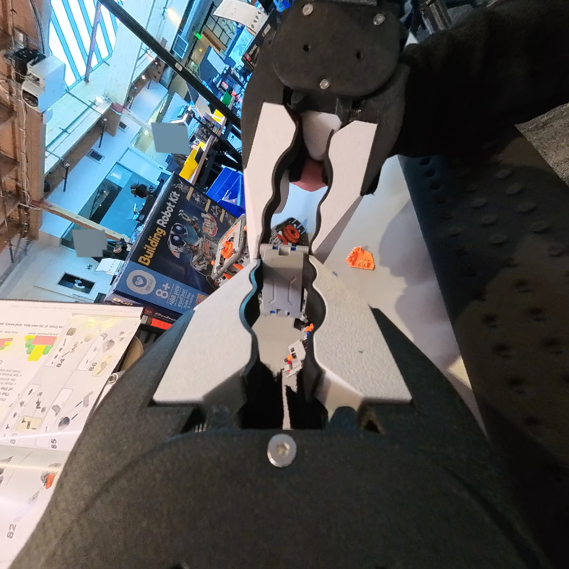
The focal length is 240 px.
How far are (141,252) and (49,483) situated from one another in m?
0.329

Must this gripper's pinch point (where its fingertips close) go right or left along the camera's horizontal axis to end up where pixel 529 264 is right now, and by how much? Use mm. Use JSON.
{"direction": "right", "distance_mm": 176}

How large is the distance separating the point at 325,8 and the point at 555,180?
206 millimetres

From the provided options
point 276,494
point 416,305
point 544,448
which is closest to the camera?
point 276,494

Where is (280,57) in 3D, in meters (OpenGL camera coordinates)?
(-0.002, 0.131, -0.138)

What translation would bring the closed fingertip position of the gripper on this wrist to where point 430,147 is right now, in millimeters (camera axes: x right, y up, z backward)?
(147, 122, -89)

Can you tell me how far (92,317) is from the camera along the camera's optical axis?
396 millimetres

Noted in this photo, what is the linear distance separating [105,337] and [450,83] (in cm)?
51.6

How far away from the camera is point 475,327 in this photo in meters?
0.179

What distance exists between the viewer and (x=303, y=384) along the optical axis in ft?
0.987

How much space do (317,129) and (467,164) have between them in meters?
0.176

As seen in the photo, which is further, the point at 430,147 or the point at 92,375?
the point at 92,375

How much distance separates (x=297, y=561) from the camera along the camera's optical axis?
0.037 metres

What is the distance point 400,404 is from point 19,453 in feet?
1.516

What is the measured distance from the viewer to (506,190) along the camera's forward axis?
0.203 meters

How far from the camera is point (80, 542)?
0.125 ft

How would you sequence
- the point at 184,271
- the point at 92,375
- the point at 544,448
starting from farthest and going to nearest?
the point at 184,271 > the point at 92,375 > the point at 544,448

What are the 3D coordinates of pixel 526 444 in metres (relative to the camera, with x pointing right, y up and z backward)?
(0.141, -0.093, -0.139)

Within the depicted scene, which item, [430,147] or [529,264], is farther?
[430,147]

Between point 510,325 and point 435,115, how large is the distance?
0.613ft

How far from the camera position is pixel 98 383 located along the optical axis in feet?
1.079

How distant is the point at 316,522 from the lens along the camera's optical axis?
0.132 ft

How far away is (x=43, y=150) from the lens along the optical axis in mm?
4280

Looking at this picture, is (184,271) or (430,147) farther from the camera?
(184,271)

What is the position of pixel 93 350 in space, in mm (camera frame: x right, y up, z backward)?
(-289, -100, -361)

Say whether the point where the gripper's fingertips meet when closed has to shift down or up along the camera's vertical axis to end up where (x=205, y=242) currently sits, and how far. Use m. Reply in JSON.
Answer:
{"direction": "up", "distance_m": 0.078}

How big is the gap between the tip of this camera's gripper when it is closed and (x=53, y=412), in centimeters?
39.2
